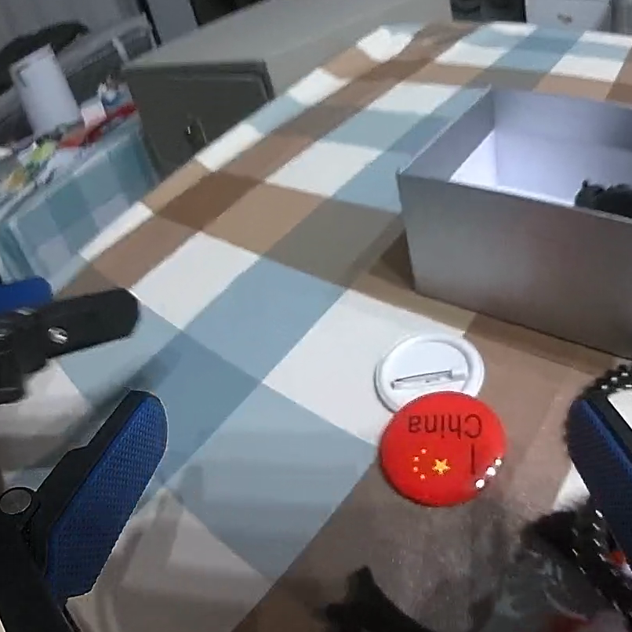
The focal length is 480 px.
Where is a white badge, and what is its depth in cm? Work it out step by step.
Position in the image: (430, 373)
Edge pixels: (373, 380), (481, 358)
Size in the image = sqrt((481 - 373)^2 + (380 - 358)^2) = 110 px
Real size ≈ 4.3 cm
Depth = focal length * real size / size in the image = 480 * 4.3 / 110 = 18.8 cm
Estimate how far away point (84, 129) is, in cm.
88.7
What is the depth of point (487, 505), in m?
0.139
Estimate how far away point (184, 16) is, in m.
2.595
